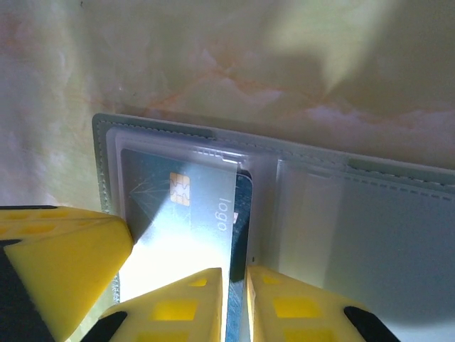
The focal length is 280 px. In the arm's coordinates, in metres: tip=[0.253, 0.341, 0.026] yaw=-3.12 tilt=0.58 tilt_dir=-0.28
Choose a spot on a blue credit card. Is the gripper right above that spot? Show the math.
Blue credit card: at (187, 209)
Where the gripper would land: (235, 279)
Error right in the picture ≈ -0.017 m
Error up in the picture ≈ 0.023 m
Picture right, in the arm's axes = (cos(yaw), sin(yaw)) = (cos(-3.12), sin(-3.12)) = (-1.000, -0.022)
Picture up, in the arm's axes = (-sin(yaw), cos(yaw)) = (0.022, -1.000)
Move = error right × picture right + error up × picture up = -0.017 × (-1.000, -0.022) + 0.023 × (0.022, -1.000) = (0.018, -0.023) m
Target = tip + move = (0.253, 0.341) + (0.018, -0.023) = (0.271, 0.318) m
Length of the move = √(0.018² + (-0.023)²) = 0.029 m
Lined up (within 0.02 m)? 0.029 ≥ 0.02, so no
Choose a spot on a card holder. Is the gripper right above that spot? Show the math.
Card holder: at (357, 226)
Where the gripper would land: (235, 279)
Error right in the picture ≈ 0.035 m
Error up in the picture ≈ 0.024 m
Picture right, in the arm's axes = (cos(yaw), sin(yaw)) = (cos(-3.12), sin(-3.12)) = (-1.000, -0.022)
Picture up, in the arm's axes = (-sin(yaw), cos(yaw)) = (0.022, -1.000)
Move = error right × picture right + error up × picture up = 0.035 × (-1.000, -0.022) + 0.024 × (0.022, -1.000) = (-0.034, -0.025) m
Target = tip + move = (0.253, 0.341) + (-0.034, -0.025) = (0.219, 0.316) m
Length of the move = √((-0.034)² + (-0.025)²) = 0.042 m
Lined up (within 0.02 m)? 0.042 ≥ 0.02, so no
